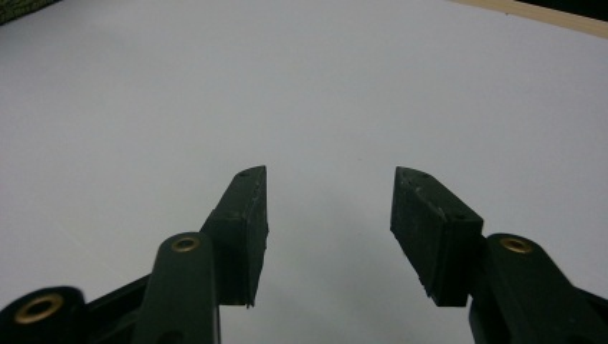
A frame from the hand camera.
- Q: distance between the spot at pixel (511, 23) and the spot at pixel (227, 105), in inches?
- Roughly 11.1 inches in a straight line.
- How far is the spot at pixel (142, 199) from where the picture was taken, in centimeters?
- Depth: 19.2 centimeters.
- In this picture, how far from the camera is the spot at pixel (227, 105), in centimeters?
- Approximately 24.1 centimeters.
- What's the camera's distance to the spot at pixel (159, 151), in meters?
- About 0.215 meters from the camera.
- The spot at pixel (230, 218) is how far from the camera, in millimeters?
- 73 millimeters, roughly.
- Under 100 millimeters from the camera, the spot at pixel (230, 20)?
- nope
